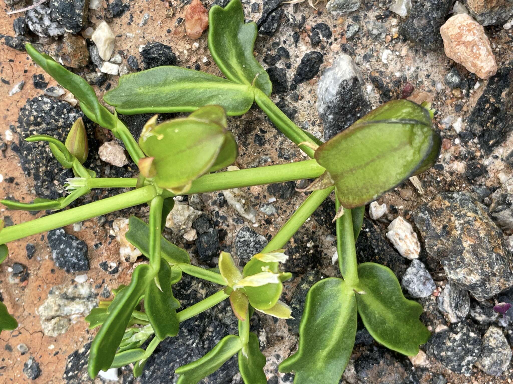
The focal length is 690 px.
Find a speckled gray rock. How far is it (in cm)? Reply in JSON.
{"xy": [340, 97], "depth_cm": 11.3}
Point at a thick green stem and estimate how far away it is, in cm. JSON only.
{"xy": [255, 176], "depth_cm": 9.9}
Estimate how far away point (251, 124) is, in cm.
12.0
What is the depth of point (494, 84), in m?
0.117
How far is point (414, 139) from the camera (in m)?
0.088
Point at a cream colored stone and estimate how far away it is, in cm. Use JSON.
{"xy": [469, 45], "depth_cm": 11.5}
